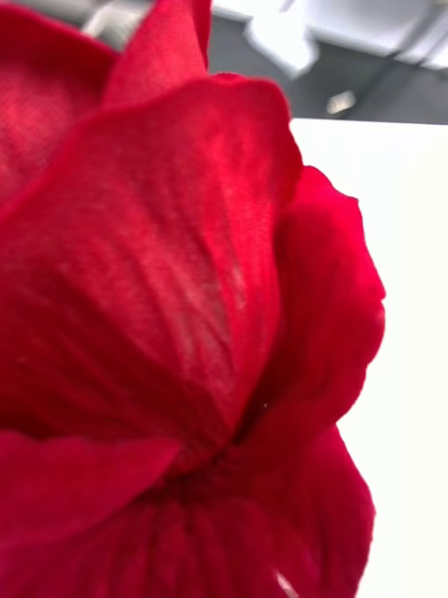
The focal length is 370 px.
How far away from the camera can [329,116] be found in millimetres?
2001

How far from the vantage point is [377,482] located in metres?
0.324

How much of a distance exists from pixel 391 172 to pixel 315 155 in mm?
153

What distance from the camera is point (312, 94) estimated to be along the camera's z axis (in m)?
2.018

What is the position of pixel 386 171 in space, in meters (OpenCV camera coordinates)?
(0.251, -0.195, 0.555)

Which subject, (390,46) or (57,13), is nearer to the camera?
(57,13)

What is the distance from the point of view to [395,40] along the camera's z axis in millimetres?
2462

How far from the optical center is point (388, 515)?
1.036 feet

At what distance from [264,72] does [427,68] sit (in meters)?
1.954

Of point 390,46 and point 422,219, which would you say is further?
point 390,46

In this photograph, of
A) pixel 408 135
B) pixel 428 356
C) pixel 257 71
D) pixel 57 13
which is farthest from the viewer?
pixel 257 71

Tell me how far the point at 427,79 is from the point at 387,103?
2.770ft

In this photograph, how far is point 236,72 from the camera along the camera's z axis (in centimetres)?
177.5

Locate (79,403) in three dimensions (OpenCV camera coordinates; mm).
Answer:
(-25, 19, 65)

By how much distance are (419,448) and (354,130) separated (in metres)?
0.457

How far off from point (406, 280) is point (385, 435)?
0.208 meters

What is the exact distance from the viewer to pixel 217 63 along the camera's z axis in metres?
1.731

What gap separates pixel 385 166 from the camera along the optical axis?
0.558m

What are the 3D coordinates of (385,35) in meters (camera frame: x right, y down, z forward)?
(1.076, -1.747, 2.389)

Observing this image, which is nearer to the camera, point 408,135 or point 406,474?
point 406,474

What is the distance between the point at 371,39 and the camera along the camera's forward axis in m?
2.384

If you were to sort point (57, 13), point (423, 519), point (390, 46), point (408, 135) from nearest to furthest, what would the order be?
point (423, 519) → point (408, 135) → point (57, 13) → point (390, 46)

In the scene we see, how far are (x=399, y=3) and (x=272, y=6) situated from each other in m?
0.865
